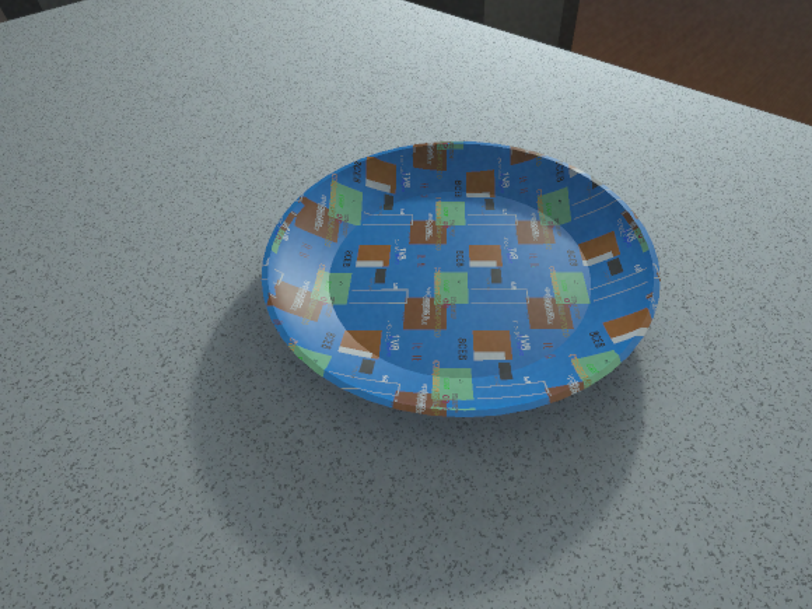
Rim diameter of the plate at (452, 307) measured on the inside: 20.5 cm
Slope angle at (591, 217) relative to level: 32°
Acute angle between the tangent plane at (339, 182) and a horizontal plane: 39°
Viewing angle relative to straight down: 42°
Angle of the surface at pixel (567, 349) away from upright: 62°
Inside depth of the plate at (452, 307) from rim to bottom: 1.9 cm
